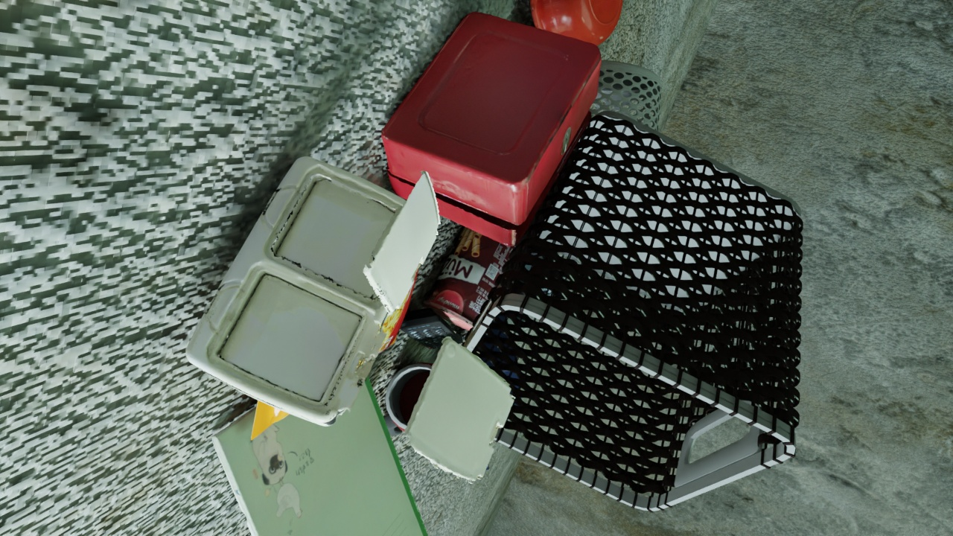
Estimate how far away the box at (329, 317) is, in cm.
37.2
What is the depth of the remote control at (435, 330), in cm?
80.3
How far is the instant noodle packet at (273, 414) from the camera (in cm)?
55.7
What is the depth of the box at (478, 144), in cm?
54.7
